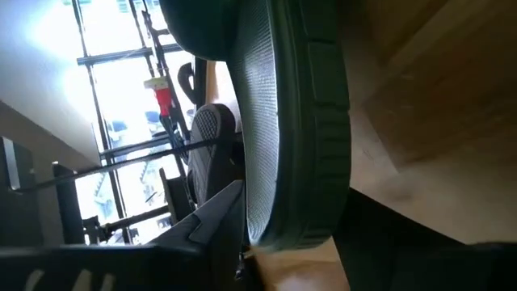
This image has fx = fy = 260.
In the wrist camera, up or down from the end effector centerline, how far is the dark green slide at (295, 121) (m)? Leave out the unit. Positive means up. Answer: +0.037
